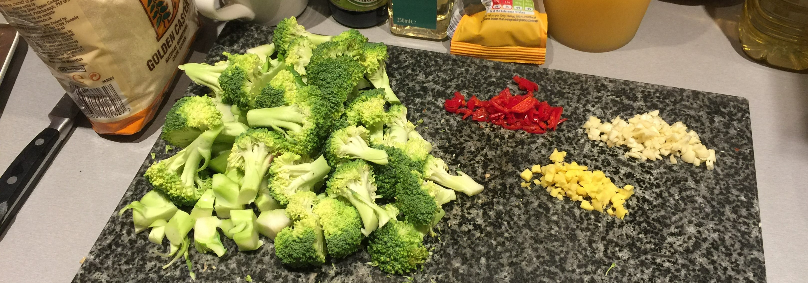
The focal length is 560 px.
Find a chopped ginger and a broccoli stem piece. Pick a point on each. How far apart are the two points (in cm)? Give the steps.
Chopped ginger: pixel (582, 185), depth ~ 37.1 cm
Broccoli stem piece: pixel (277, 118), depth ~ 36.3 cm
Offset across the image ~ 20.4 cm
Depth offset = 37.1 - 36.3 = 0.8 cm
Distance = sqrt(offset across the image**2 + depth offset**2) = sqrt(20.4**2 + 0.8**2) = 20.4 cm
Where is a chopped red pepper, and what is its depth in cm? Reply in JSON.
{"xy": [510, 108], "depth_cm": 40.9}
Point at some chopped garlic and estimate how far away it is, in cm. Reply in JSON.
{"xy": [650, 139], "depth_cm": 39.1}
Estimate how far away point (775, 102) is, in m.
0.478
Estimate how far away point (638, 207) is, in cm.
36.7
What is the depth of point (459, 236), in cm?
35.5
